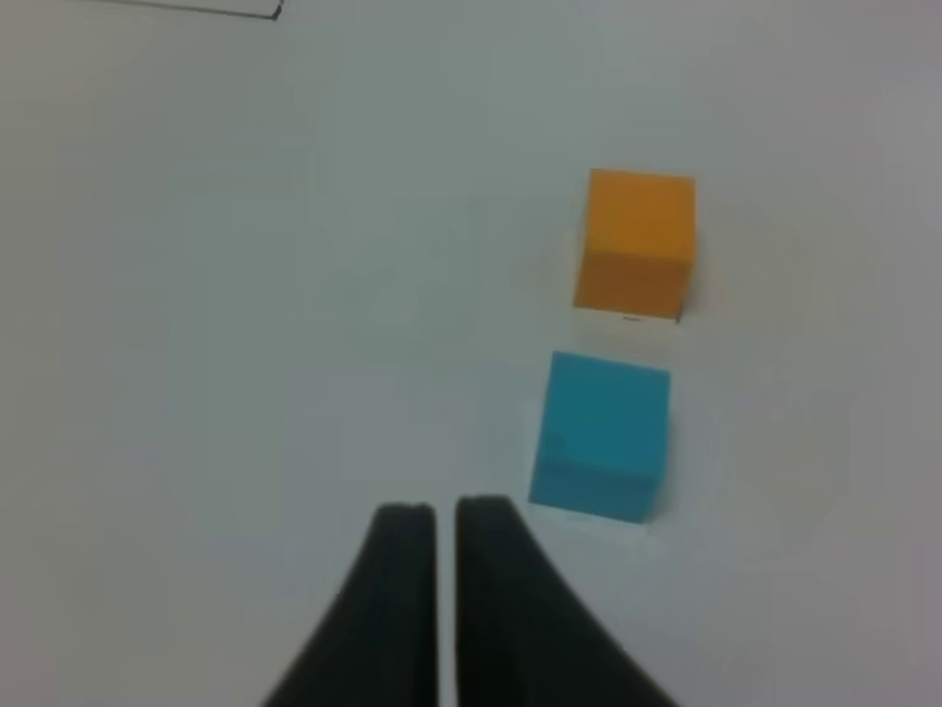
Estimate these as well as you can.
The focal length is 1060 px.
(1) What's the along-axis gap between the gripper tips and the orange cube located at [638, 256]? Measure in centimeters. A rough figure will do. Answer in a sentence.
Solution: The remaining forward travel before the fingers are even with the orange cube located at [638, 256] is 27 centimetres.
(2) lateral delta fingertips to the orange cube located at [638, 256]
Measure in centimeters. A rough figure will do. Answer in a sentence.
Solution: The left/right gap between the gripper fingers and the orange cube located at [638, 256] measures 9 centimetres right.
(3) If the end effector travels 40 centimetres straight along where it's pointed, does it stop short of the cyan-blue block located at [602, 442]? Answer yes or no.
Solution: no
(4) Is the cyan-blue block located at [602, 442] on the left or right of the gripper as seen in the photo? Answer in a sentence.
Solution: For alignment with the cyan-blue block located at [602, 442], the direction of travel is right.
